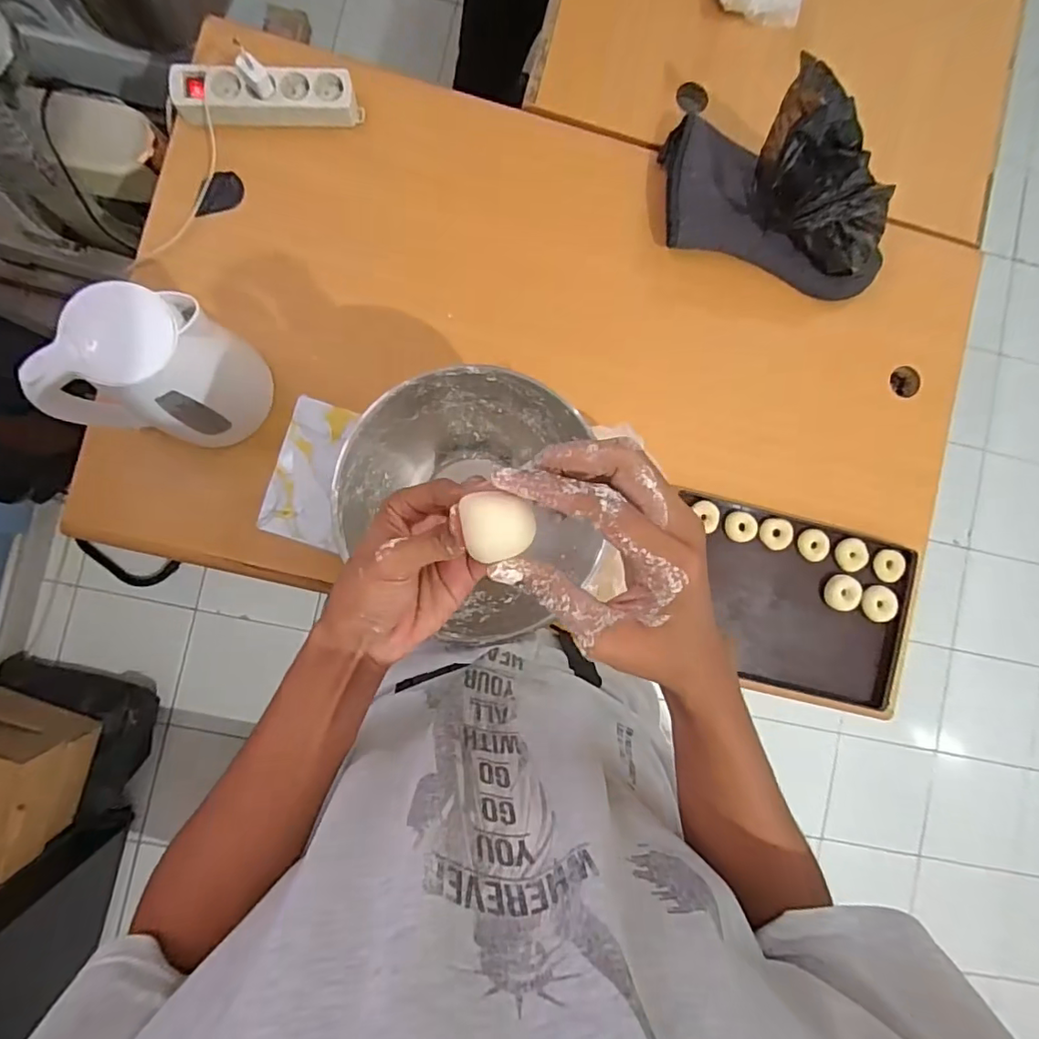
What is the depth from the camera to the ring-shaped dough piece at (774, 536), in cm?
80.0
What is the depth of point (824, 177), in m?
0.65
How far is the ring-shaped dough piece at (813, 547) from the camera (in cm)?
80.1
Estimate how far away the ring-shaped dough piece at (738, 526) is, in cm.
79.3
